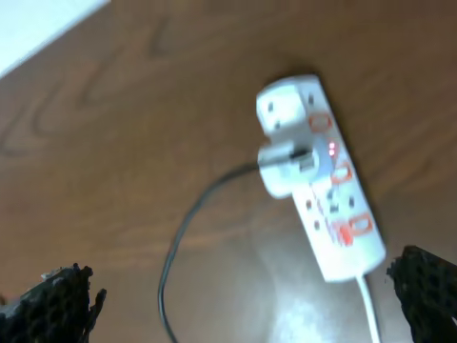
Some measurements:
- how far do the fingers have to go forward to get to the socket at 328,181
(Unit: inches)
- Estimated 8.0in.
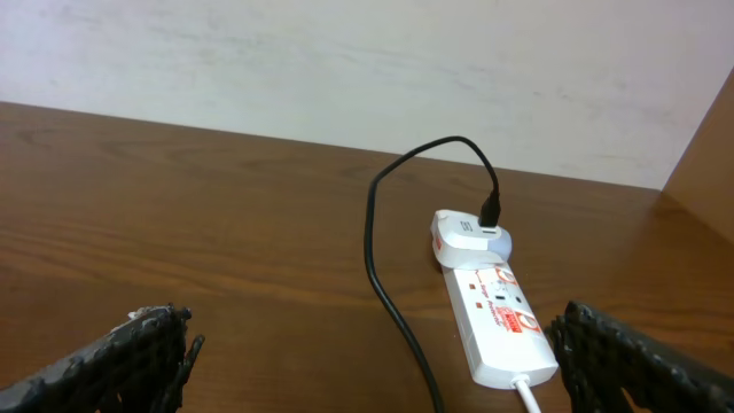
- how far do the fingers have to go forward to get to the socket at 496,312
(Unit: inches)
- Estimated 6.4in.
